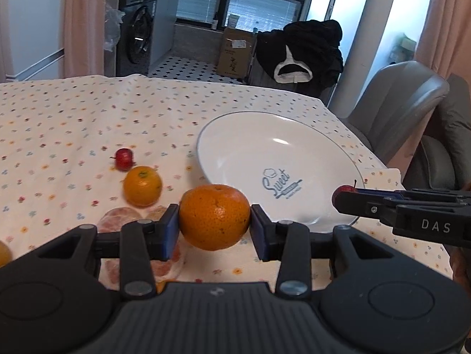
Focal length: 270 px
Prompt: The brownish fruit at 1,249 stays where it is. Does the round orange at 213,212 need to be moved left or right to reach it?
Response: left

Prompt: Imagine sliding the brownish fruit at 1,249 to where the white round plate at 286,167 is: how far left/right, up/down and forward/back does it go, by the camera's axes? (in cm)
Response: right by 27; up by 6; forward by 19

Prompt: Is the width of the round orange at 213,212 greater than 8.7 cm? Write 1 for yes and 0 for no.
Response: 0

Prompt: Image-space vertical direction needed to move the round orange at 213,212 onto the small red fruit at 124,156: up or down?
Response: up

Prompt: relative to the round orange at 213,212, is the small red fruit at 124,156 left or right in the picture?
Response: left

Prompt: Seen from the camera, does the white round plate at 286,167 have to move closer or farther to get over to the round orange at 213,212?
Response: closer

